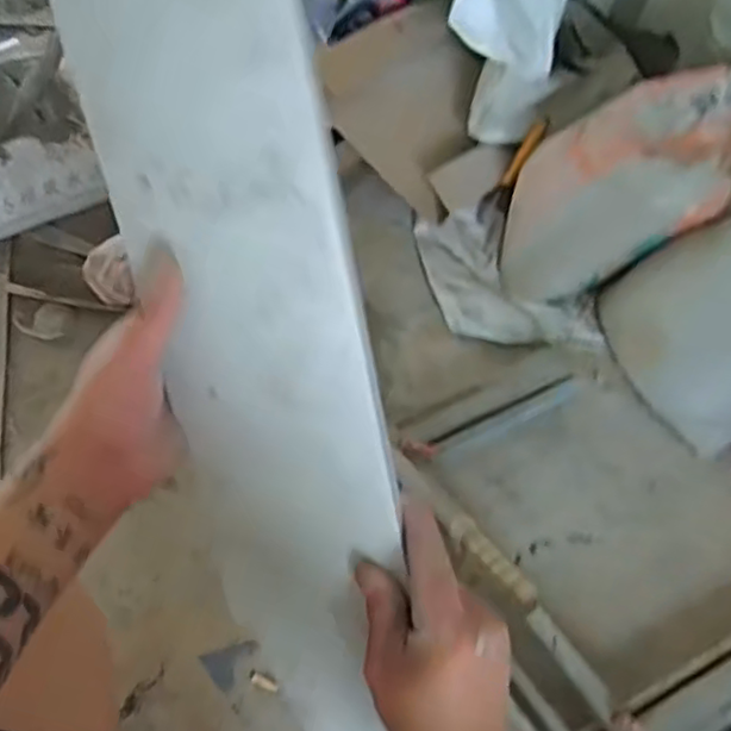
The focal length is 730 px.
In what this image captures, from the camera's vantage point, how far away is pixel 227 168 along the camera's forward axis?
36.6cm

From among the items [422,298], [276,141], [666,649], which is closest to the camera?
[276,141]

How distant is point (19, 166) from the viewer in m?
1.34

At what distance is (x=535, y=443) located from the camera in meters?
1.22

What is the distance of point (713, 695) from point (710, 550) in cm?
21.7

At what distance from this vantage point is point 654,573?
1117 mm

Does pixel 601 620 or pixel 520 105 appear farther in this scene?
pixel 520 105

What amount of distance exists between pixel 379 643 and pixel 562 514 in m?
0.84

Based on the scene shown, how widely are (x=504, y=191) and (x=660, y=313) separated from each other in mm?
390

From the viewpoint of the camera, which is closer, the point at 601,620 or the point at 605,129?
the point at 601,620

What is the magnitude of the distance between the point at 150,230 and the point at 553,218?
107.4cm

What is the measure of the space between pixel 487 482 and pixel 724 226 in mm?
507

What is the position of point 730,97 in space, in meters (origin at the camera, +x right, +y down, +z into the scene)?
(0.527, -0.382, 1.300)

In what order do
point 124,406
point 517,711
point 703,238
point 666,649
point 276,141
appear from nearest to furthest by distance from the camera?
point 276,141, point 124,406, point 517,711, point 666,649, point 703,238

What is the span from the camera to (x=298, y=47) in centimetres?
33.4

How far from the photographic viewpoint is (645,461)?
4.139 feet

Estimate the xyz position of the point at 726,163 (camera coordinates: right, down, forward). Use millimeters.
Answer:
(527, -286, 1292)

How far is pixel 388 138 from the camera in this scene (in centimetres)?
173.9

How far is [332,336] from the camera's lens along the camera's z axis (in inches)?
14.57

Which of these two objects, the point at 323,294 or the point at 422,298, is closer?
the point at 323,294

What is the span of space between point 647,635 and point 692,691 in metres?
0.09

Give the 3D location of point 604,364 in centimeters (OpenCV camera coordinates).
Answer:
(38.8, 1.3, 134.0)

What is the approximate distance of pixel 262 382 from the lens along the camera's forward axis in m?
0.40
